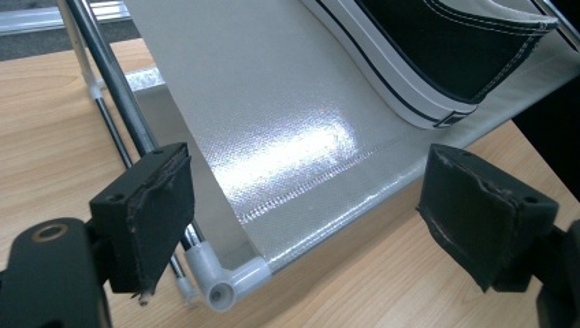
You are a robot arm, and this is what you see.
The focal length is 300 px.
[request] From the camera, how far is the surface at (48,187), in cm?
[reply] 28.5 centimetres, roughly.
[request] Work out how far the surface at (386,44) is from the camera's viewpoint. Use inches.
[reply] The depth is 7.1 inches.
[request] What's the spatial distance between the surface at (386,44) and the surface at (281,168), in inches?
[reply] Looks like 4.0 inches.
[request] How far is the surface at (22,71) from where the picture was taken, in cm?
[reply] 31.9 centimetres, roughly.
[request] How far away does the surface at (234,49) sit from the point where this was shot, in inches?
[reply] About 7.0 inches from the camera.
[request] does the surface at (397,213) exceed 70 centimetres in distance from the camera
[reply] No
